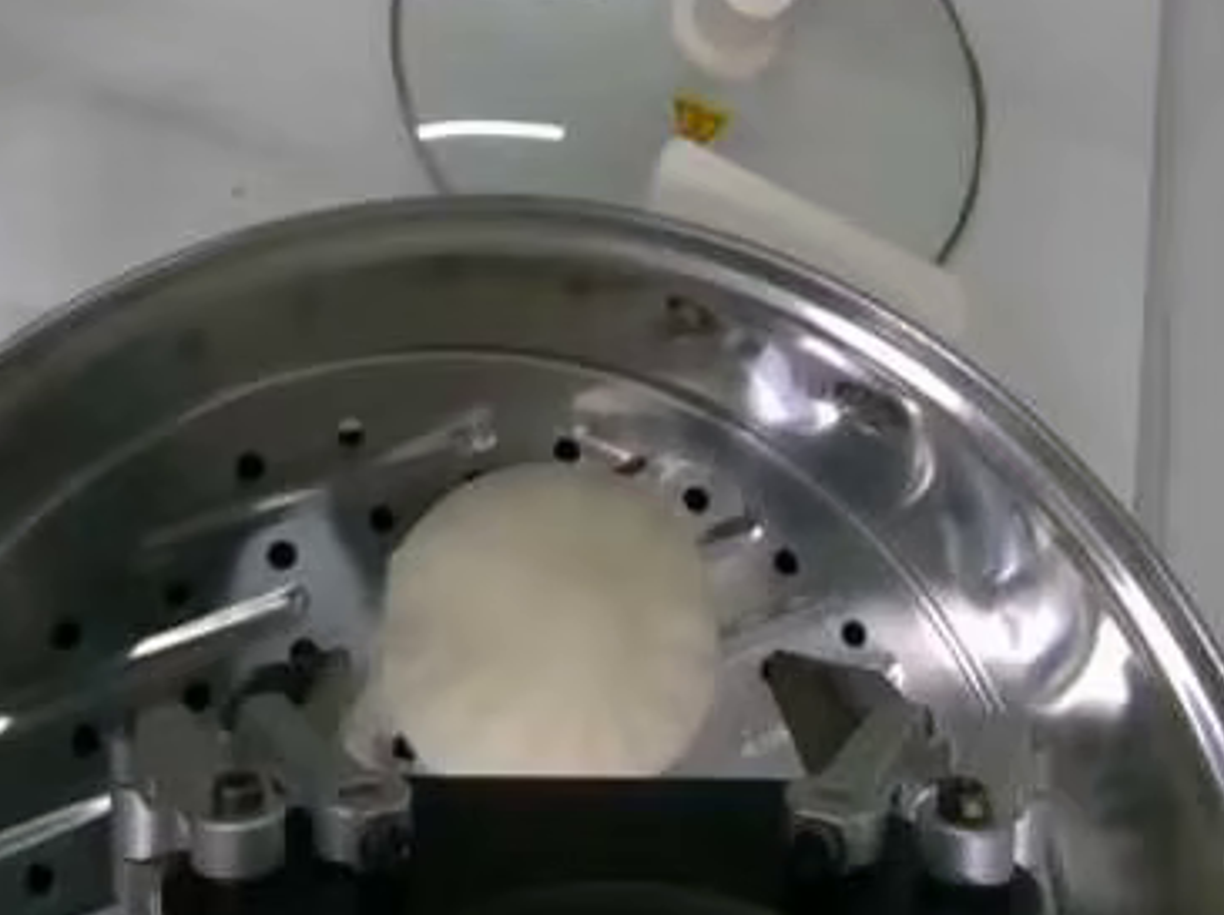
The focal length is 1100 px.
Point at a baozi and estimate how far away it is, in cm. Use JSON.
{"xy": [541, 618], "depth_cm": 21.9}
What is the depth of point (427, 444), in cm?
26.8
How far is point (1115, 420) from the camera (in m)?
0.484
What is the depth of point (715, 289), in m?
0.229
